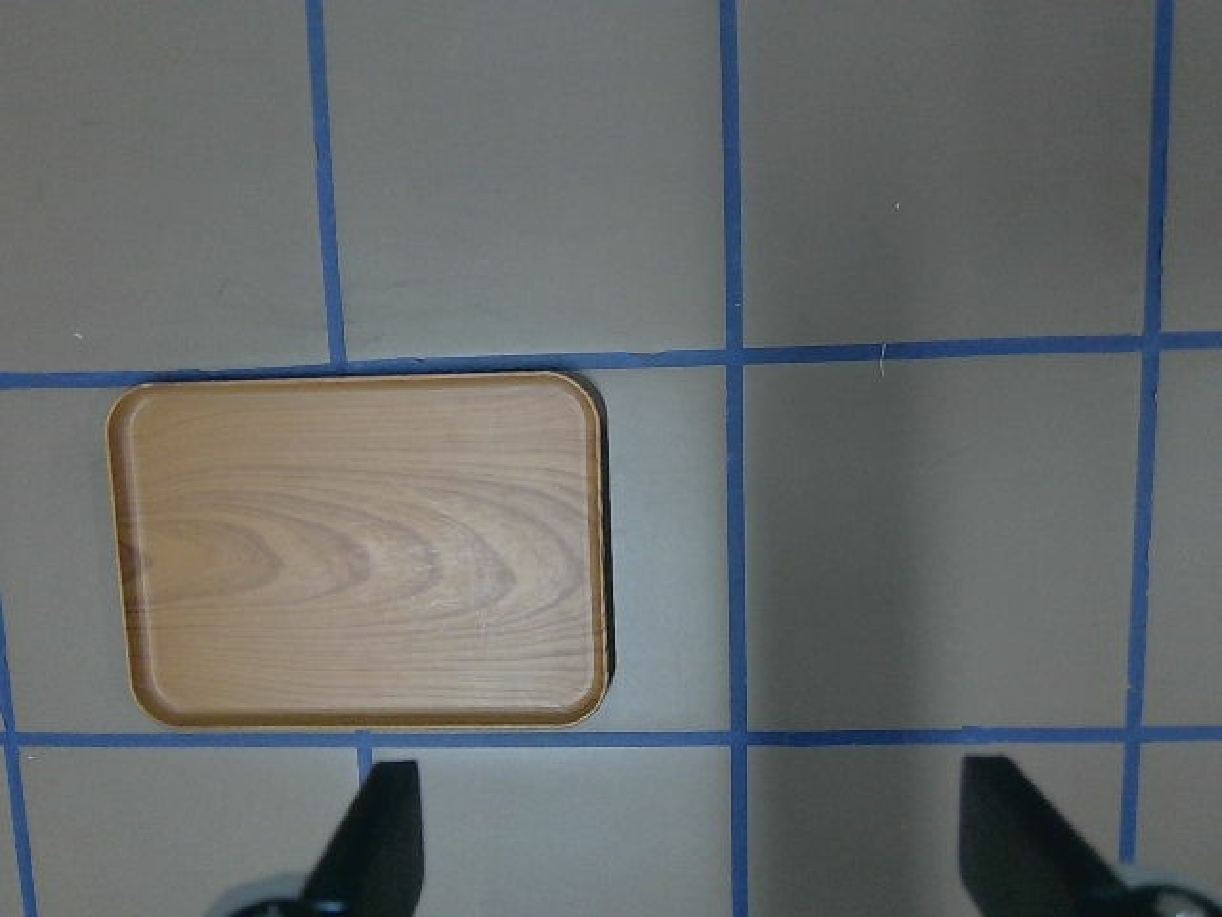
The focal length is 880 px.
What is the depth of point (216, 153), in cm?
53.2
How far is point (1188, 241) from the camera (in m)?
0.51
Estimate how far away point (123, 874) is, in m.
0.59
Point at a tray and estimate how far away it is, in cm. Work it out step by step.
Position in the image: (354, 553)
Opposite edges: (119, 561), (603, 547)
Size in pixels = √((603 - 119)² + (561 - 547)²) = 484 px
True size ≈ 31.1 cm
Depth = focal length · true size / size in pixels = 880 · 31.1 / 484 = 56.5 cm
